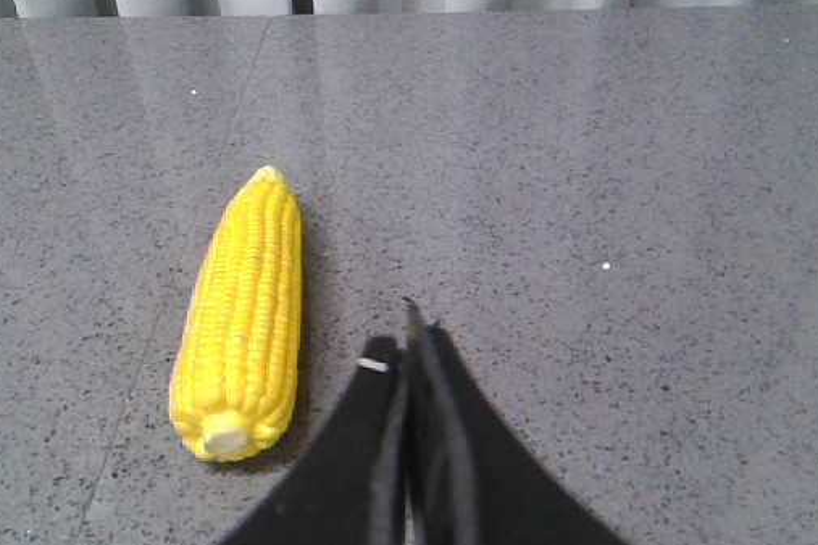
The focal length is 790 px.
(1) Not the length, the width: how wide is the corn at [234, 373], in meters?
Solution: About 0.046 m
